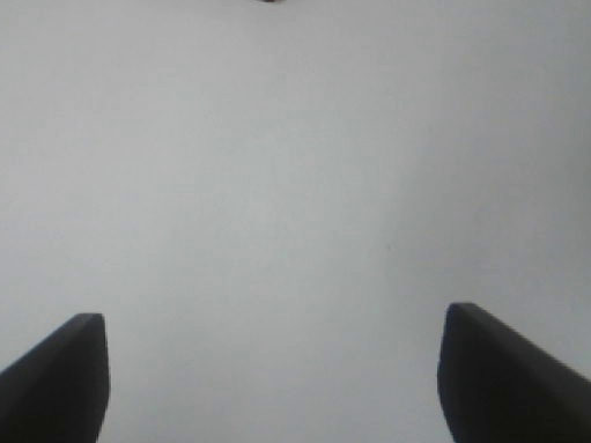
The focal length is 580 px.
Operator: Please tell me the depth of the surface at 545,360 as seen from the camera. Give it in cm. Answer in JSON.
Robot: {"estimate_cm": 9.7}
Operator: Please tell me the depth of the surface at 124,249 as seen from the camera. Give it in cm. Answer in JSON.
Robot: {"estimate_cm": 30.7}
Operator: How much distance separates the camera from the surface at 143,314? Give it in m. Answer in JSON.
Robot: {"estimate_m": 0.309}
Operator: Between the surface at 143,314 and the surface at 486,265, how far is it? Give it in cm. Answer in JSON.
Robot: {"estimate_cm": 17.5}
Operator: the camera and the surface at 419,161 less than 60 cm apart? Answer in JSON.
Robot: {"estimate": true}
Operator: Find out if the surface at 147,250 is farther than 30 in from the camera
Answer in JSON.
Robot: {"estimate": false}
